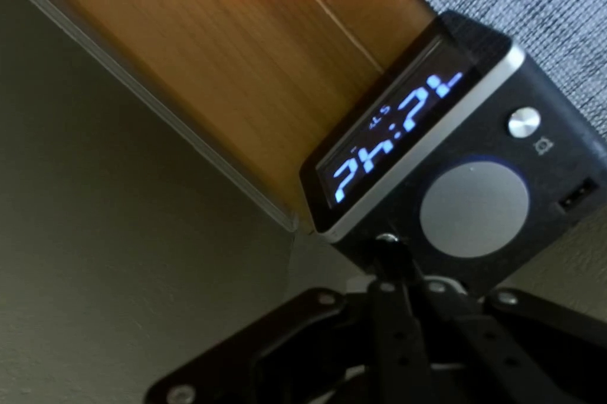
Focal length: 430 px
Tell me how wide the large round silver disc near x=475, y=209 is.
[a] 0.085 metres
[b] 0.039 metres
b
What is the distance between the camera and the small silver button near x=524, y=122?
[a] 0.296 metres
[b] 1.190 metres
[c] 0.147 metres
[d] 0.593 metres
c
